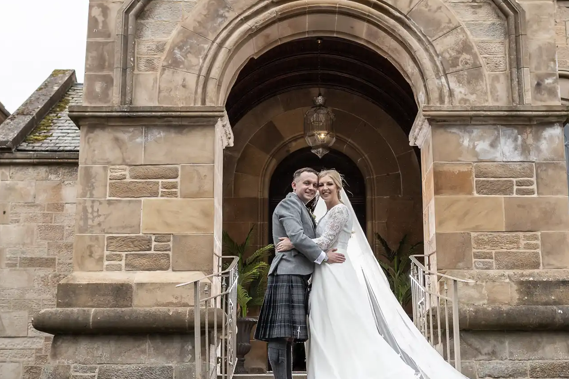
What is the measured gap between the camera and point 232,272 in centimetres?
881

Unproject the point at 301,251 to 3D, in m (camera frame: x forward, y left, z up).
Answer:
(6.73, -0.14, -0.48)

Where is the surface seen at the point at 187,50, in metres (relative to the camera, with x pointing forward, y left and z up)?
(8.94, 1.01, 1.45)

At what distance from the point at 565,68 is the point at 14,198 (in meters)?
7.76

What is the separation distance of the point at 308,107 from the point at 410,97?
219 cm

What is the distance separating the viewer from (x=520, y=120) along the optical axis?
28.5 feet

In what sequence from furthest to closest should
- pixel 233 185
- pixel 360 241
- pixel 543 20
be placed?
pixel 233 185, pixel 543 20, pixel 360 241

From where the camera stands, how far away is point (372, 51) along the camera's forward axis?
10.6 m

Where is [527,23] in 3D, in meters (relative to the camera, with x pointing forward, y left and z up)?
(8.96, -2.59, 1.76)

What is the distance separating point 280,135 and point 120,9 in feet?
14.5

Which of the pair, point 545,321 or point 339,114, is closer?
point 545,321

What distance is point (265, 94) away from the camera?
42.4ft

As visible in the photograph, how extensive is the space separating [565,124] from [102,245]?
22.1ft

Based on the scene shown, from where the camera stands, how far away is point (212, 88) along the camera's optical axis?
8.91 meters

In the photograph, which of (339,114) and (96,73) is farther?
(339,114)

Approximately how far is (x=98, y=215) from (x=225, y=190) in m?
4.31

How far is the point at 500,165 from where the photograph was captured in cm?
866

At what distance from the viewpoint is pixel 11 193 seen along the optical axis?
467 inches

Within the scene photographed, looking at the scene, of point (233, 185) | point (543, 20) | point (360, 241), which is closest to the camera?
point (360, 241)

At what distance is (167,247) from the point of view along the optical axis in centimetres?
853

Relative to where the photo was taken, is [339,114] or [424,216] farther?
[339,114]

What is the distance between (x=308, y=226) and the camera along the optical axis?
6.94 metres

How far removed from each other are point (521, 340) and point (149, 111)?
431 centimetres
